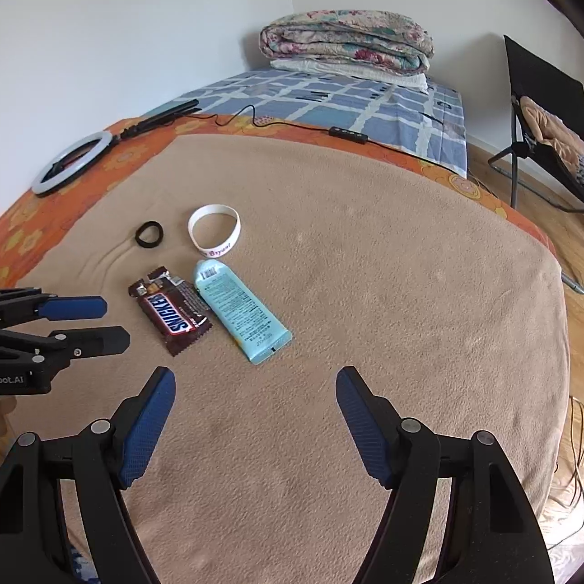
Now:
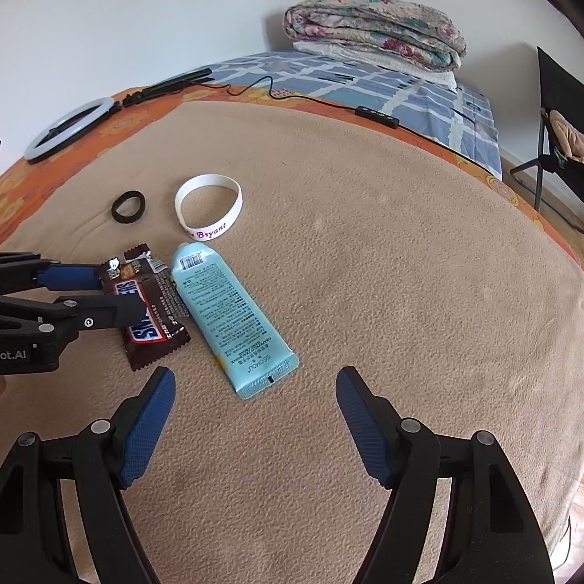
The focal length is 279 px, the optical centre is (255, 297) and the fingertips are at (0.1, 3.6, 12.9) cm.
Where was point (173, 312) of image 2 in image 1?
[197, 309]
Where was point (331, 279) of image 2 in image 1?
[311, 277]
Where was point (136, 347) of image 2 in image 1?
[172, 338]
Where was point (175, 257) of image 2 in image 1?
[195, 271]
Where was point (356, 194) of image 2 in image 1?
[329, 209]
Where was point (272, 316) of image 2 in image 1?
[270, 307]
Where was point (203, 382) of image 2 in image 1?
[226, 356]
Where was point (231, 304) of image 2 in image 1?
[240, 300]
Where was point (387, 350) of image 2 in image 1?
[356, 323]
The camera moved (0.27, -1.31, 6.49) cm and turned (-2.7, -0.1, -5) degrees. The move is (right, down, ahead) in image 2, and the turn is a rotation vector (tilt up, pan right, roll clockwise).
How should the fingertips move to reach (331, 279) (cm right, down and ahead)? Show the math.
In image 1: (311, 277)
Lens distortion: small
Without the rotation = (311, 277) rotated by (2.7, 0.1, 5) degrees = (314, 269)
Parallax in x = 314 − 331 = -17 px
Pixels from centre = 314 − 255 = 59 px
Depth = (focal length × move right − pixels from centre × move ahead) / parallax = (279 × 0.27 − 59 × 6.49) / (-17) = (75.33 − 382.91) / (-17) = -307.58 / (-17) = 18.1 cm
Right of the camera = (x − centre x) × depth / focal length = (331 − 255) × 18.1 / 279 = 4.9 cm
Down from the camera = (y − centre y) × depth / focal length = (279 − 297) × 18.1 / 279 = -1.2 cm
Offset = (right, down, depth) − fingertips = (4.9, -1.2, 18.1) − (0.1, 3.6, 12.9) = (4.8, -4.8, 5.2) cm
Between the fingers? no
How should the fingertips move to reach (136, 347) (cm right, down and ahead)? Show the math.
In image 1: (172, 338)
Lens distortion: too large to triangulate
Depth ≈ 14.5 cm
Right of the camera ≈ -6.7 cm
Down from the camera ≈ 2.8 cm
Offset = (right, down, depth) − fingertips = (-6.7, 2.8, 14.5) − (0.1, 3.6, 12.9) = (-6.8, -0.8, 1.6) cm
Between the fingers? no
